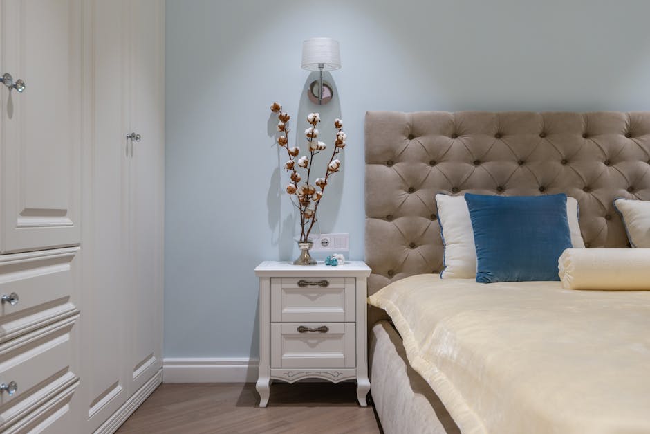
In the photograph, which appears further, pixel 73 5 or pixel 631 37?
pixel 631 37

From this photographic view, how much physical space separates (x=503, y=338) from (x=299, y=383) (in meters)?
1.56

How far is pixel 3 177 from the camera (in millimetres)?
1170

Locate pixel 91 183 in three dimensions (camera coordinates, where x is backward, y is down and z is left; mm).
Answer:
(-1626, -110, 776)

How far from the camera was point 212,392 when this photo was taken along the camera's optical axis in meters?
2.26

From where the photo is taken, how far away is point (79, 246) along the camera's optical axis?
5.10 feet

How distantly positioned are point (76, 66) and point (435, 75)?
5.41ft

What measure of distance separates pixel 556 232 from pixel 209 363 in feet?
5.58

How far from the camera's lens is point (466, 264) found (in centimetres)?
207

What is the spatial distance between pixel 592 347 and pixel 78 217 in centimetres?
145

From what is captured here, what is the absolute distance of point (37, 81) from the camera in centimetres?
131

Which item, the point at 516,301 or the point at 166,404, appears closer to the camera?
the point at 516,301

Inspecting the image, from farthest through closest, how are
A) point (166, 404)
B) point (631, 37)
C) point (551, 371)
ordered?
1. point (631, 37)
2. point (166, 404)
3. point (551, 371)

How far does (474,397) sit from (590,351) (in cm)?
24

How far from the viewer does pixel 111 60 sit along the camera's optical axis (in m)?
1.78

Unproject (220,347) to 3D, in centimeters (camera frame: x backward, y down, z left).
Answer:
(-243, 65, 52)

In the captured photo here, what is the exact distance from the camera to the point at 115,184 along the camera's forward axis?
182 centimetres

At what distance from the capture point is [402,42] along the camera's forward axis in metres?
2.46

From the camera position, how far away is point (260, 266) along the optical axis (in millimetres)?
2150

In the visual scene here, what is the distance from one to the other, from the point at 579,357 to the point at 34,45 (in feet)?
4.81

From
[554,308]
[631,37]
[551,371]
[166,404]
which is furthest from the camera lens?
[631,37]

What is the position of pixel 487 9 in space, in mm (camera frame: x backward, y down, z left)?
(-2479, -1052, -826)
